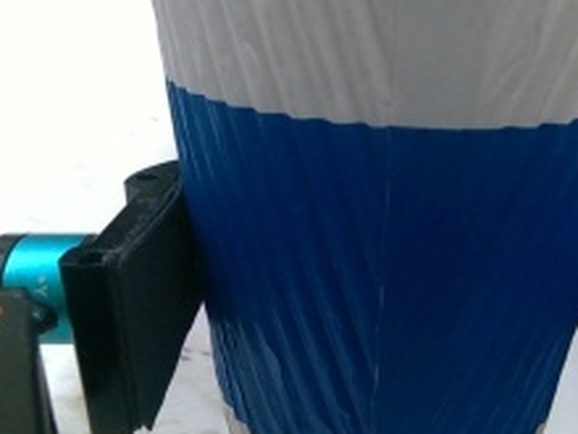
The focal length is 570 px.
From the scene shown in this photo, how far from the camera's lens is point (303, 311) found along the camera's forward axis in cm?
7.1

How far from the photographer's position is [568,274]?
0.230 ft

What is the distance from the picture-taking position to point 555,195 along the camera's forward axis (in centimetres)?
6.3

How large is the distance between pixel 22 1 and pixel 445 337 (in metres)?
0.364

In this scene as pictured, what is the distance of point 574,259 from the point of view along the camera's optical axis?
70 millimetres

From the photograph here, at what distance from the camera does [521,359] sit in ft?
0.239

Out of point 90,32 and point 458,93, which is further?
point 90,32

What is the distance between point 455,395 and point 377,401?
0.033 feet

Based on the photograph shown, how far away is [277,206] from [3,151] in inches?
9.19

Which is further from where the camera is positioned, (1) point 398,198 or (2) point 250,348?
(2) point 250,348

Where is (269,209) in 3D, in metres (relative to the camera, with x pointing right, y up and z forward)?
(-0.002, 0.001, 0.068)

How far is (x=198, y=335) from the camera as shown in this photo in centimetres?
20.6

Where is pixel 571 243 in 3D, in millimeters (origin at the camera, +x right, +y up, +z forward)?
(35, -3, 68)

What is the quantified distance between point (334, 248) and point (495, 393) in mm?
30

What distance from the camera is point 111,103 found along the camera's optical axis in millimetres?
289

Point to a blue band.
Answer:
(395, 203)

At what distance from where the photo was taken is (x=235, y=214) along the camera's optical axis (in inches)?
2.85

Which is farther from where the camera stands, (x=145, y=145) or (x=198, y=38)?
(x=145, y=145)
